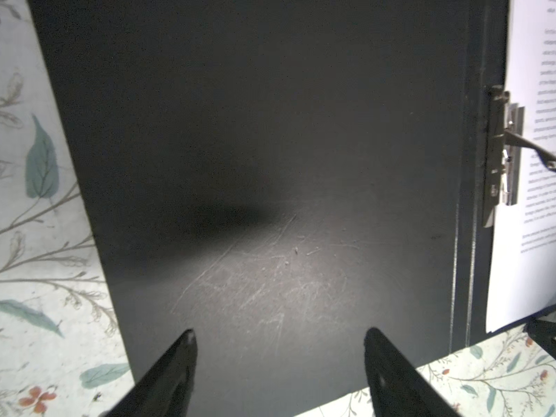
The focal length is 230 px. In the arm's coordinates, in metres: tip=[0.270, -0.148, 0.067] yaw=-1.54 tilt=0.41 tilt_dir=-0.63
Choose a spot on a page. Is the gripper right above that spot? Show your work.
Page: pixel (552, 259)
Going straight down, the gripper lands at: (255, 284)
Error right in the picture: about 0.285 m
Error up in the picture: about -0.013 m (as if seen from straight overhead; perspective puts the point's pixel above the landing spot)
Picture right, in the arm's axes = (cos(yaw), sin(yaw)) = (cos(-1.54), sin(-1.54)) = (0.031, -1.000)
Picture up, in the arm's axes = (-sin(yaw), cos(yaw)) = (1.000, 0.031)
Move = error right * picture right + error up * picture up = 0.285 * (0.031, -1.000) + (-0.013) * (1.000, 0.031) = (-0.004, -0.285) m
Target = tip + move = (0.270, -0.148) + (-0.004, -0.285) = (0.266, -0.433) m
Length of the move = sqrt((-0.004)^2 + (-0.285)^2) = 0.285 m
Lined up (within 0.02 m)? 0.285 >= 0.02, so no
